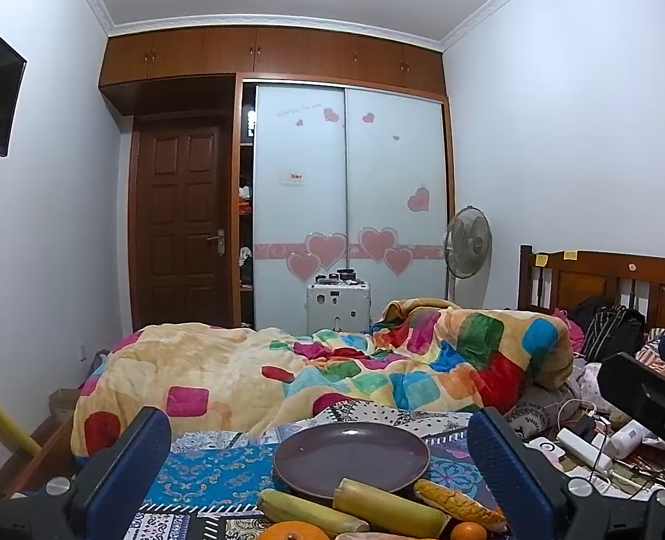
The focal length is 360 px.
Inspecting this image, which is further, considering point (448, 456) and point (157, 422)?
point (448, 456)

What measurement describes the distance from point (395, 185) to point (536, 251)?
1070 millimetres

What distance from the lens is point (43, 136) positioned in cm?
128.7

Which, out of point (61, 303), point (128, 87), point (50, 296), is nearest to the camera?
point (50, 296)

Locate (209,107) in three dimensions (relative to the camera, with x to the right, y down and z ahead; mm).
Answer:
(-969, -1332, 2585)

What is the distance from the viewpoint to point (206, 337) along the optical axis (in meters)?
1.008

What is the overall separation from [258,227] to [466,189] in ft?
4.710

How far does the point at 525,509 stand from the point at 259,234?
2.257 meters

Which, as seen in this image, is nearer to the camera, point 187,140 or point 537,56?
point 537,56

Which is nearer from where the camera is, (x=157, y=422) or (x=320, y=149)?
(x=157, y=422)

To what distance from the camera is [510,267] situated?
1.930m

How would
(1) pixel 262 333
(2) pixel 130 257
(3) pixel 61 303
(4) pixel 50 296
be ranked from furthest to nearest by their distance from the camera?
1. (2) pixel 130 257
2. (3) pixel 61 303
3. (4) pixel 50 296
4. (1) pixel 262 333

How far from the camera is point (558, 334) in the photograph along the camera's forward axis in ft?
2.472

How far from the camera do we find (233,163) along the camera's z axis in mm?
2163

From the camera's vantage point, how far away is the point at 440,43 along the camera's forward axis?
238.9 cm

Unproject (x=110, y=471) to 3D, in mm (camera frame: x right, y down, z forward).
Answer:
(-56, 50, 68)

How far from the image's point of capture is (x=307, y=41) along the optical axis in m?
2.197

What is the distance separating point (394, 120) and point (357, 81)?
0.387 meters

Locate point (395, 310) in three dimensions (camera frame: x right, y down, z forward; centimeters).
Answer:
(24.5, 15.4, 137.6)

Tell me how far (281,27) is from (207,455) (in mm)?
2655

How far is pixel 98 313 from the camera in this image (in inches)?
82.48

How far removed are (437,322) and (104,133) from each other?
2.567 meters

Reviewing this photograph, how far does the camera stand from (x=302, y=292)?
229.6 centimetres
